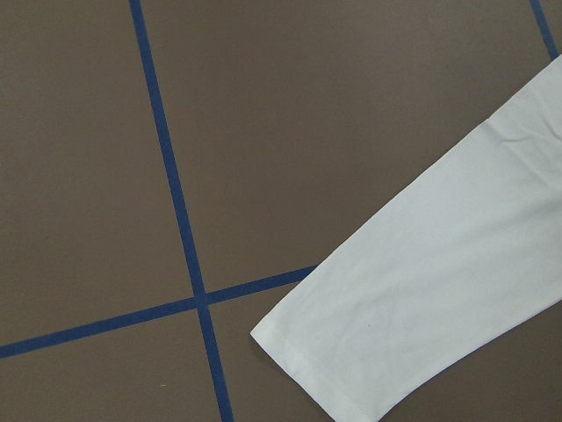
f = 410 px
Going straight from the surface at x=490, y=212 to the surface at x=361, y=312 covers 0.154 meters.
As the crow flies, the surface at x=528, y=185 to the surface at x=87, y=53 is 0.431 meters.
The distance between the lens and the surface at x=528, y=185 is 0.388 meters.
